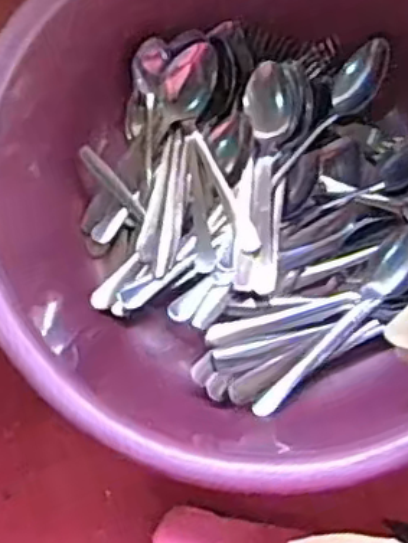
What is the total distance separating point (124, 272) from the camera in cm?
62.0

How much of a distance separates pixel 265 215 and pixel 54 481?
249mm

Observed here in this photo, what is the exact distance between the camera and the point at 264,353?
0.596 metres

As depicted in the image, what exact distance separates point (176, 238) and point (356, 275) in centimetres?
13.9

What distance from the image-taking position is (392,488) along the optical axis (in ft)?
1.923

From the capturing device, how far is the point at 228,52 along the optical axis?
2.088 feet

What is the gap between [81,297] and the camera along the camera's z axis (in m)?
0.612

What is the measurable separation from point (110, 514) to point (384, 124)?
0.356 m

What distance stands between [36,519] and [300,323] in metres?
0.235

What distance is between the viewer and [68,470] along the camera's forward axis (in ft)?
1.997

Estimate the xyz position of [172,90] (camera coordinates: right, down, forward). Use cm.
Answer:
(-2.3, -13.4, 60.6)

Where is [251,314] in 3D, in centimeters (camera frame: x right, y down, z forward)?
(3.5, 3.2, 60.5)

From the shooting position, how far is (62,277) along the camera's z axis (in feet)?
2.000

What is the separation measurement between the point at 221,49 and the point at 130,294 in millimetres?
202

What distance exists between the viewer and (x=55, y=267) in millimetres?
609

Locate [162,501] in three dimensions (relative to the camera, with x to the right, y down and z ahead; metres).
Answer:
(-0.029, 0.165, 0.596)

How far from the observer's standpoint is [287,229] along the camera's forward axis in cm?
62.5

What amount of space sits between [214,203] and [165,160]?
0.168 feet

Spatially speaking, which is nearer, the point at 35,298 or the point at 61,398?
the point at 61,398

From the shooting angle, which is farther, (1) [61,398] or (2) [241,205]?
(2) [241,205]
